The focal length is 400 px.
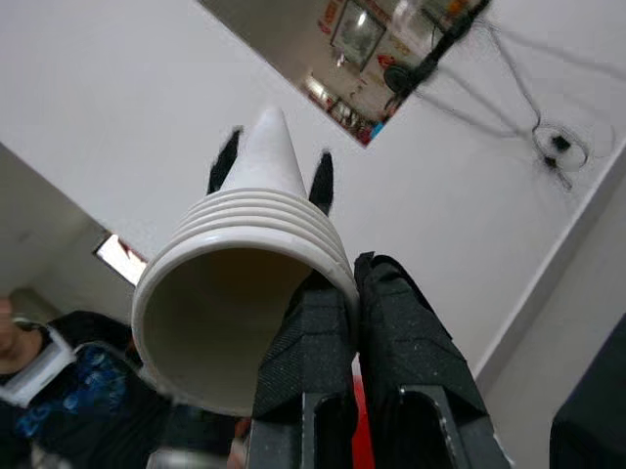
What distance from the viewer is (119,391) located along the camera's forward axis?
0.966 m

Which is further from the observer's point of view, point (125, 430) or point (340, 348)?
point (125, 430)

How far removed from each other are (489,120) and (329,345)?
1.493 metres

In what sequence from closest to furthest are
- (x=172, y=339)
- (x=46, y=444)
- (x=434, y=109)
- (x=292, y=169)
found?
(x=172, y=339), (x=292, y=169), (x=46, y=444), (x=434, y=109)

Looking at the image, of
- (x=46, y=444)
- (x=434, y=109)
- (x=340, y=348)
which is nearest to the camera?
(x=340, y=348)

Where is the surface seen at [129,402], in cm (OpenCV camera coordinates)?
(-44.2, 41.7, 96.7)

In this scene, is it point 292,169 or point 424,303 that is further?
point 292,169

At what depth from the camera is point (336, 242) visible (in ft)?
0.303

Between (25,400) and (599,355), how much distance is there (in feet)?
3.681

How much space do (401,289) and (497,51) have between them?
5.260ft

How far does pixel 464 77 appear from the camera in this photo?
1.366 metres

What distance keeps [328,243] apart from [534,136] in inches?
61.09

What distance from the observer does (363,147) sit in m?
1.288

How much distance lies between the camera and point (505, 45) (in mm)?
1402

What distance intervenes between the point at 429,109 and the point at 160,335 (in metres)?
1.390

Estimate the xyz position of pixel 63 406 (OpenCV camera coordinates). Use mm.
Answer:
(-581, 412, 931)

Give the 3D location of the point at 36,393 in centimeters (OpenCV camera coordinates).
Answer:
(-63.8, 37.7, 92.4)

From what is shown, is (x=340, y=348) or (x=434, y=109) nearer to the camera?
(x=340, y=348)

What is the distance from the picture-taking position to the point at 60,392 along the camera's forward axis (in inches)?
36.93

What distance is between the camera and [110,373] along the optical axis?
970 millimetres

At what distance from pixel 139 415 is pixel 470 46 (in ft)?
5.025

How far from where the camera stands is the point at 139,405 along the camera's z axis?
971 mm

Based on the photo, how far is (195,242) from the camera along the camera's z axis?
77 millimetres
